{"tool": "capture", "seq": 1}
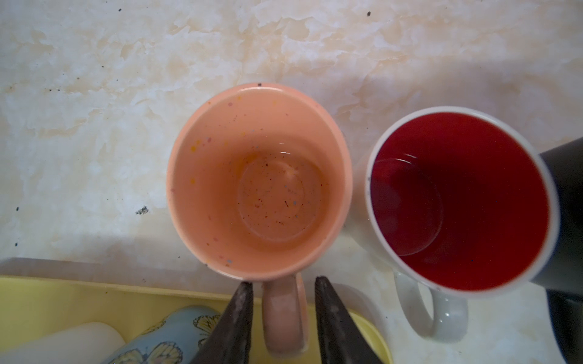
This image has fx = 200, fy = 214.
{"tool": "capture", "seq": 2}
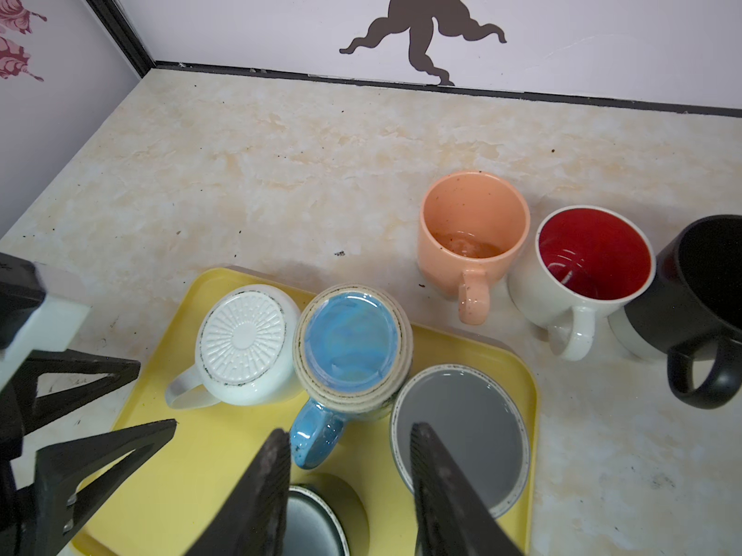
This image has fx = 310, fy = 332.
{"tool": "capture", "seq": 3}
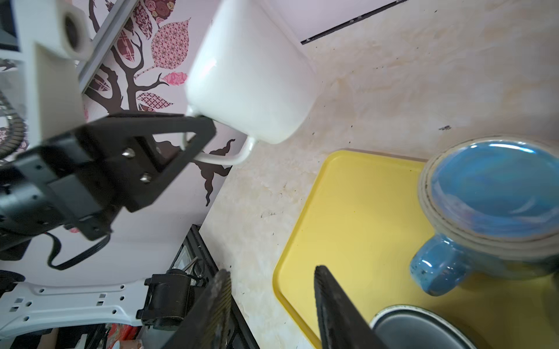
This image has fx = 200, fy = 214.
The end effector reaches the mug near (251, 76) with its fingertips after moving 12 mm left, 79 mm up and 86 mm forward.
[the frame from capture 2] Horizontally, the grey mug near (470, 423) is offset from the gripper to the right.
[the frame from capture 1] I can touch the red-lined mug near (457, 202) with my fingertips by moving 126 mm right, 4 mm up and 58 mm forward.
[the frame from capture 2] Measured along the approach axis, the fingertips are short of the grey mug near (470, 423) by 59 mm.
